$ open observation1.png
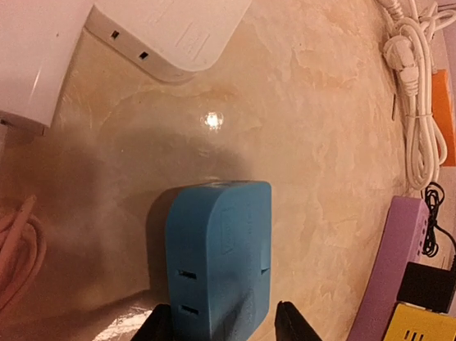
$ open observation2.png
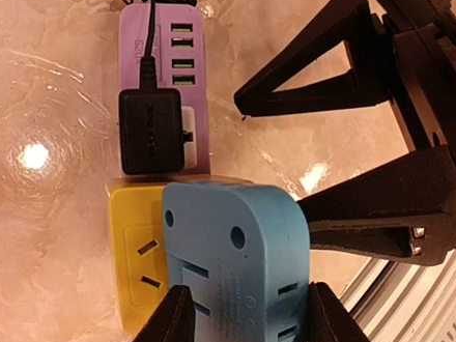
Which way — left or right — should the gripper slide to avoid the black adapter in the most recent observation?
right
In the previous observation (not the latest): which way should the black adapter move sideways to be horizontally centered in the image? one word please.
left
